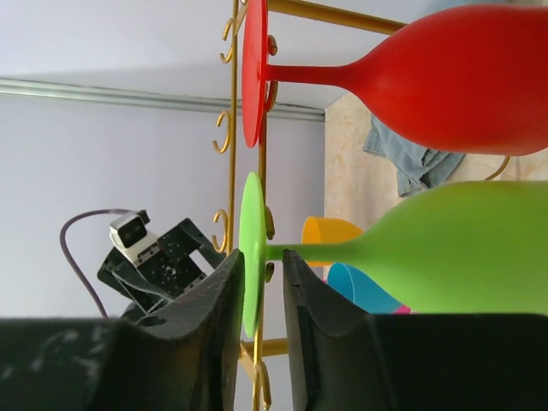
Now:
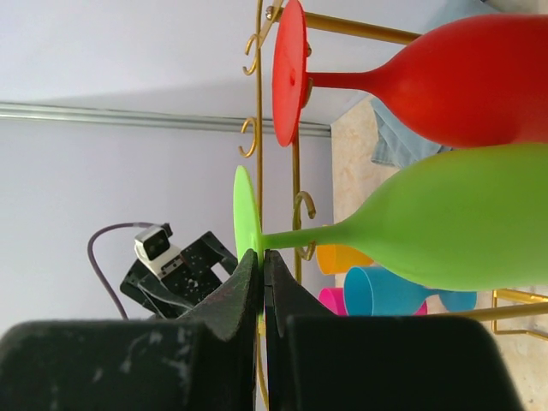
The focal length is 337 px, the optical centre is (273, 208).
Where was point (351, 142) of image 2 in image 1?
[344, 129]
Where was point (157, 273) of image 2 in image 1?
[134, 261]
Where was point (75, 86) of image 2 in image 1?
[56, 62]
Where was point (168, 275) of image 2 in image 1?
[144, 262]
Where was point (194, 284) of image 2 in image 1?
[172, 272]
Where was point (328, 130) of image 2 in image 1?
[322, 115]
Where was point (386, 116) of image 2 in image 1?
hidden
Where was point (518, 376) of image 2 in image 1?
hidden
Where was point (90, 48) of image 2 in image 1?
[68, 21]
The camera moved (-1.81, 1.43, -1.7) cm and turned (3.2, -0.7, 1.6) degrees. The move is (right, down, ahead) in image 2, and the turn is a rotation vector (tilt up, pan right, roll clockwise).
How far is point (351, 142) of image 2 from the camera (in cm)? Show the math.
Match in image 1: (344, 129)
Lens distortion: small
With the camera's turn undone = (344, 129) rotated by (-3.2, 0.7, -1.6) degrees = (346, 146)
Shift in x = 346 - 351 = -5 px, too small to triangulate
Estimated depth ~ 83.4 cm
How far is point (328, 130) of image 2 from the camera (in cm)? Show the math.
Match in image 1: (322, 115)
Lens distortion: small
With the camera's turn undone = (322, 115) rotated by (-3.2, 0.7, -1.6) degrees = (323, 133)
Shift in x = 323 - 328 = -5 px, too small to triangulate
Estimated depth ~ 99.7 cm
